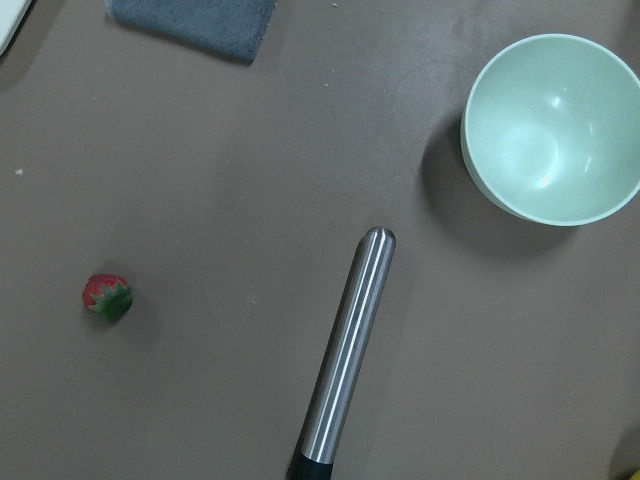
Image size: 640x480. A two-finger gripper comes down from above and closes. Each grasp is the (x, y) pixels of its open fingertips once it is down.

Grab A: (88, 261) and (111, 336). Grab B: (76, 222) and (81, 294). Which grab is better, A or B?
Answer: A

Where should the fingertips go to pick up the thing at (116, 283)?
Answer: [[111, 259], [115, 332]]

